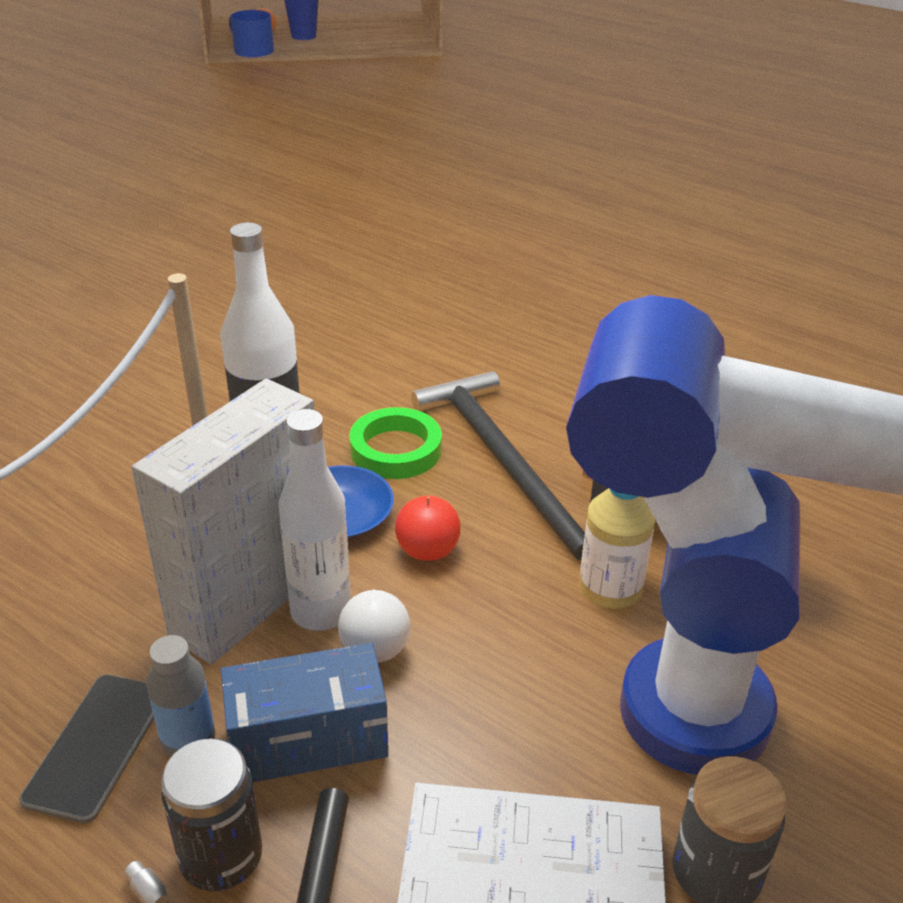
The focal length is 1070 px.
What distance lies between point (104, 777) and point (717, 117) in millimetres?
1747

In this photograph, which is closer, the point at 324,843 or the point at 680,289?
the point at 324,843

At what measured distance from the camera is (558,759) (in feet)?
3.023

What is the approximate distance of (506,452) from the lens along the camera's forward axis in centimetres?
122.0

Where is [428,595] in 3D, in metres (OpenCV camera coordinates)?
(-0.023, 0.145, 1.074)

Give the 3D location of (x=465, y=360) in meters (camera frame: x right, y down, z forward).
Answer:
(0.019, -0.120, 1.414)

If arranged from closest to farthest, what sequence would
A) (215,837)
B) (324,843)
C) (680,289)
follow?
1. (215,837)
2. (324,843)
3. (680,289)

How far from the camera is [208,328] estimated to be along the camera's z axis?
146.8 centimetres

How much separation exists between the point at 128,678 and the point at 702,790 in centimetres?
51.8

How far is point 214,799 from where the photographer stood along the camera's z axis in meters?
0.758

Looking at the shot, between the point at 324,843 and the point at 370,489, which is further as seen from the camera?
the point at 370,489

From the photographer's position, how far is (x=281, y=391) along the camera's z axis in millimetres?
983

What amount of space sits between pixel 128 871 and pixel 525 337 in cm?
87.5

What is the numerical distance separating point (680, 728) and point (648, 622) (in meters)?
0.157

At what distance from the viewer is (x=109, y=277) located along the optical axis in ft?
5.169

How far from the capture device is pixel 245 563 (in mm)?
981

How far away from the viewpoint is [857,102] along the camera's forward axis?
86.69 inches
